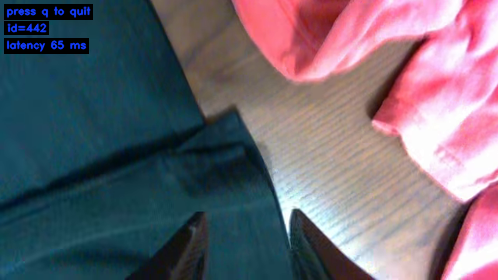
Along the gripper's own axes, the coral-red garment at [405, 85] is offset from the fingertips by 9.7 centimeters to the right, 3.7 centimeters up and 8.3 centimeters forward.
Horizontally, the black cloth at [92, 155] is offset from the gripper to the left.
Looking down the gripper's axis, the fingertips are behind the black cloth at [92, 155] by 6.7 centimeters.
